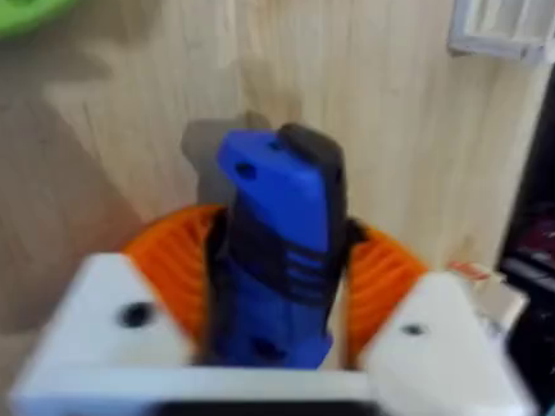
[INFO] the spot at pixel (x=269, y=161) z-depth: 165mm
[INFO] the screwdriver near (x=274, y=251) camera distance: 172mm
[INFO] distance camera to the spot at pixel (x=341, y=40): 211mm
[INFO] estimated depth of the spot at pixel (x=419, y=213): 330mm
[INFO] less depth (the spot at pixel (x=380, y=114) vs the spot at pixel (x=14, y=283)): the spot at pixel (x=14, y=283)
[INFO] the spot at pixel (x=267, y=164) depth: 164mm
[INFO] the spot at pixel (x=235, y=311) depth: 188mm
[INFO] Distance (the screwdriver near (x=274, y=251), the spot at pixel (x=380, y=114)): 119mm
